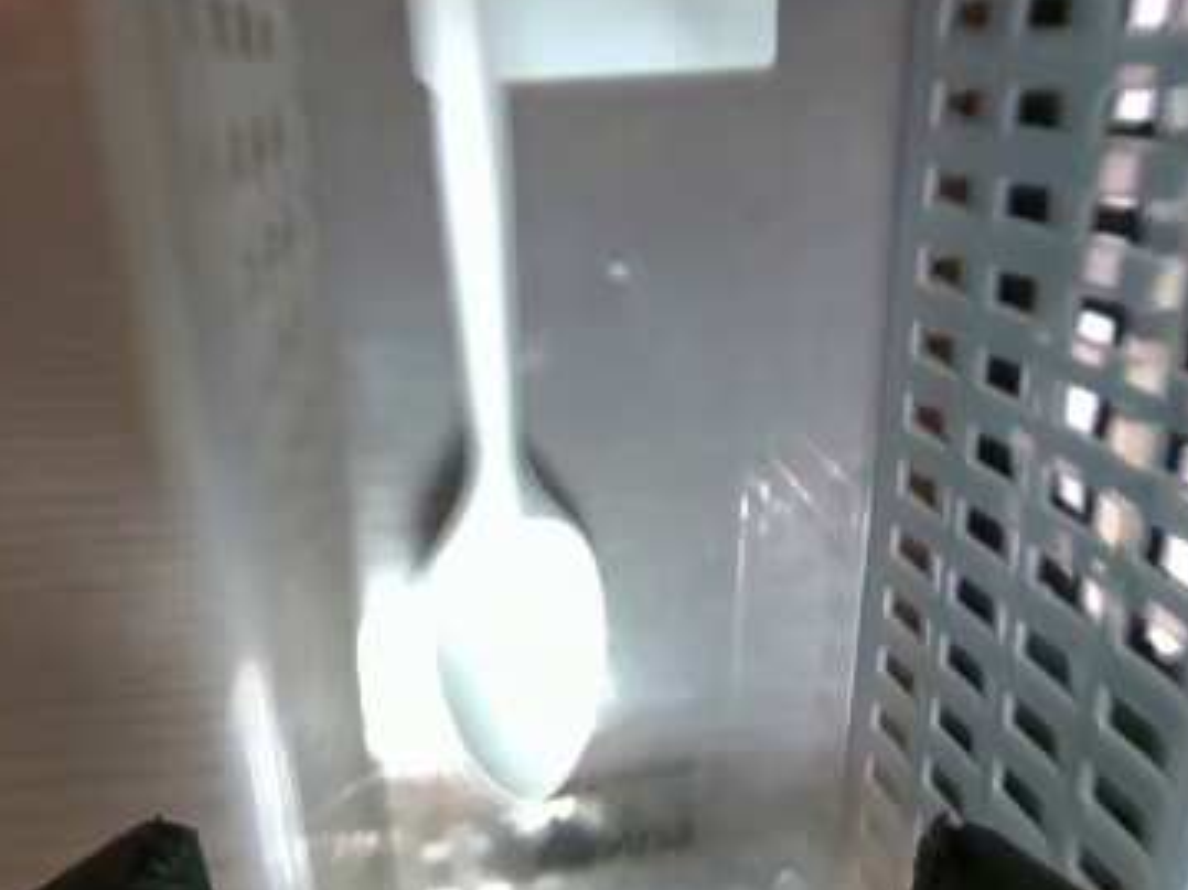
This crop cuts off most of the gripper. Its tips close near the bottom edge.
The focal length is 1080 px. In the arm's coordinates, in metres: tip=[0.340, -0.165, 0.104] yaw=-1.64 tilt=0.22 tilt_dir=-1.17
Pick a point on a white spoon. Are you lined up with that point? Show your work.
White spoon: at (511, 577)
Spot straight below the gripper: (425, 472)
Offset right in the picture: about 0.016 m
Offset up in the picture: about -0.022 m
Picture right, in the arm's axes = (cos(yaw), sin(yaw)) = (cos(-1.64), sin(-1.64)) = (-0.069, -0.998)
Picture up, in the arm's axes = (-sin(yaw), cos(yaw)) = (0.998, -0.069)
Move = offset right * picture right + offset up * picture up = 0.016 * (-0.069, -0.998) + (-0.022) * (0.998, -0.069) = (-0.023, -0.014) m
Goal = tip + move = (0.340, -0.165) + (-0.023, -0.014) = (0.317, -0.179) m
Length of the move = sqrt((-0.023)^2 + (-0.014)^2) = 0.027 m
Lined up (within 0.02 m)? 0.027 >= 0.02, so no
